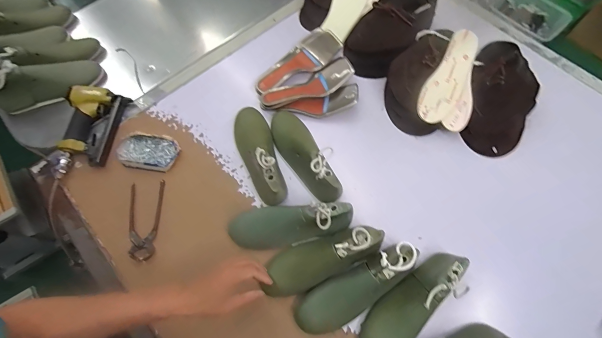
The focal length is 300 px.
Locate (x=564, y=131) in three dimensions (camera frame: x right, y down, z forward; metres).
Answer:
(0.669, -0.096, 0.754)

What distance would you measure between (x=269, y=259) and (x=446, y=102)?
0.53 m

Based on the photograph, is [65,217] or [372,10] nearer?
[65,217]

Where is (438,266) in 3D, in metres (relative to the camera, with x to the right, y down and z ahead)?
(0.253, 0.179, 0.545)

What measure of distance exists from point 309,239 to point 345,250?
110 mm

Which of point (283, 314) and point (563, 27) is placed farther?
point (563, 27)

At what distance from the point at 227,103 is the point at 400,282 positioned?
0.60m

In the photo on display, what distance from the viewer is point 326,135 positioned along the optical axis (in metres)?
0.71

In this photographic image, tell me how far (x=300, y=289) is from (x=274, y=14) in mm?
741

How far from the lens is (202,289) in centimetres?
44.9

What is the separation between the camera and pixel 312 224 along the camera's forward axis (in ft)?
1.88

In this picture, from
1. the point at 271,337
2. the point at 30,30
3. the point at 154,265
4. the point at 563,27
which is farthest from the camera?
the point at 563,27

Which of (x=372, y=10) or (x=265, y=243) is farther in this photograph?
(x=372, y=10)

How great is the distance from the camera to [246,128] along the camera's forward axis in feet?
2.30

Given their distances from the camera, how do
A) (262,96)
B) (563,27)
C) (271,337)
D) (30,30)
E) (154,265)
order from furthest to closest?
(563,27), (30,30), (262,96), (154,265), (271,337)

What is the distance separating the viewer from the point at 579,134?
0.74 m

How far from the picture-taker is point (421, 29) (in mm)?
729

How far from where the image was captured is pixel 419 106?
2.193 ft

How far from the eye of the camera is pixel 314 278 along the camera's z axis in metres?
0.56

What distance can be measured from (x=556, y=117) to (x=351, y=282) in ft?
2.30

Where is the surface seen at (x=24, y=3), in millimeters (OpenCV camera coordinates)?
(-807, -483, 866)

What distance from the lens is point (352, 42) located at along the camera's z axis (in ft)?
2.61

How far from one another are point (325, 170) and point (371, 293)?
0.24 meters
